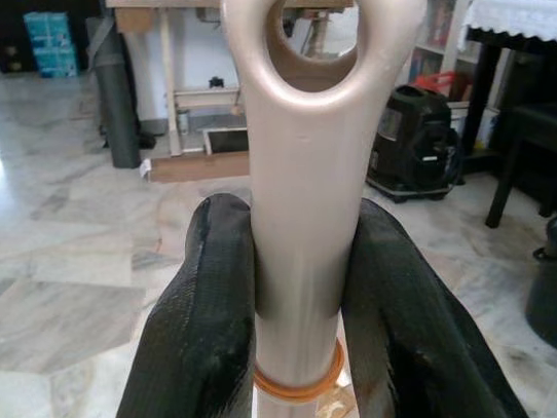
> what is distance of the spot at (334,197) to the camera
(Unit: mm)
70 mm
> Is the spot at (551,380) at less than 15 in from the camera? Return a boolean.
False
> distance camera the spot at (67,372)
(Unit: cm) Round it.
93 cm
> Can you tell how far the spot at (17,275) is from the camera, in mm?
1193 mm
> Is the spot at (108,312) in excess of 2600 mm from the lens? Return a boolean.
False
